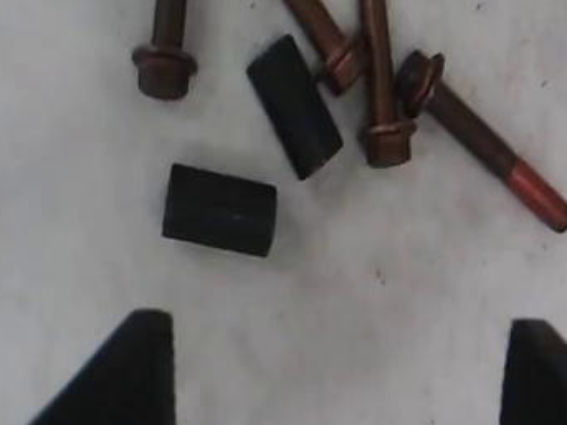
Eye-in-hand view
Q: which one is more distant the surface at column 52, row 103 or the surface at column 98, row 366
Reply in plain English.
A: The surface at column 52, row 103 is more distant.
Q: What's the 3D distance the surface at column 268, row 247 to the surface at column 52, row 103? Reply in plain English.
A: Around 0.073 m, point to point.
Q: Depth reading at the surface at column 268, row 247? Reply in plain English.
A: Estimated at 0.225 m.
